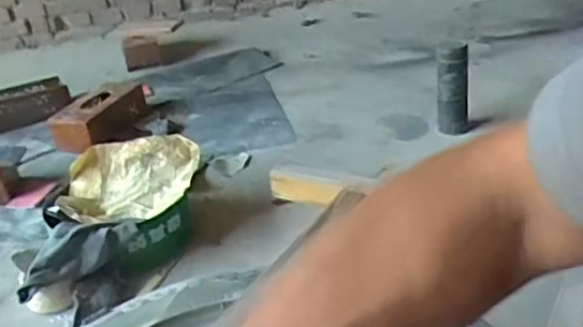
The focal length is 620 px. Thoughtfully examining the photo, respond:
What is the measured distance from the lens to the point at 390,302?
289 millimetres

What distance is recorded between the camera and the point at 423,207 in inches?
11.63

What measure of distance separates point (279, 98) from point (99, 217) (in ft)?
2.416

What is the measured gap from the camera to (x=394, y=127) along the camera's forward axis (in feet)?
4.806

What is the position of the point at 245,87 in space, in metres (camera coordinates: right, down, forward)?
(-0.130, -0.215, 1.752)

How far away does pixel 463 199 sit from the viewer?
28.8 centimetres

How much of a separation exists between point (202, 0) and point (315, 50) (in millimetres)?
664

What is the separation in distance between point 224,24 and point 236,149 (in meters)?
1.158

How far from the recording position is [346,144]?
1.462 m

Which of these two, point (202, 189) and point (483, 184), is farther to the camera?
point (202, 189)

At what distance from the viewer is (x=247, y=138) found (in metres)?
1.536

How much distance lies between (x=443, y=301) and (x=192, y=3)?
2.339m

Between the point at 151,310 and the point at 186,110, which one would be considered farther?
the point at 186,110

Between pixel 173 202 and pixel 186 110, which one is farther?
pixel 186 110

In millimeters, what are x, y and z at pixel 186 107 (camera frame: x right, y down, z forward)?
(-292, -155, 1726)

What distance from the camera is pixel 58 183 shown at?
4.675 ft

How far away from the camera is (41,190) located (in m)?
1.404

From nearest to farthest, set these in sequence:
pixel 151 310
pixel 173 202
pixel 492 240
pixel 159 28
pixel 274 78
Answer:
pixel 492 240
pixel 151 310
pixel 173 202
pixel 274 78
pixel 159 28

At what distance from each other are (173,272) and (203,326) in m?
0.431

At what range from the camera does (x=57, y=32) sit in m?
2.468

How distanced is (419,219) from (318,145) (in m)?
1.179

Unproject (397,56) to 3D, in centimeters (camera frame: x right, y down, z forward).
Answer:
(31.0, -31.3, 182.1)

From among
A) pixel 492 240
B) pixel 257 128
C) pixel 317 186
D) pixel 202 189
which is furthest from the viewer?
pixel 257 128
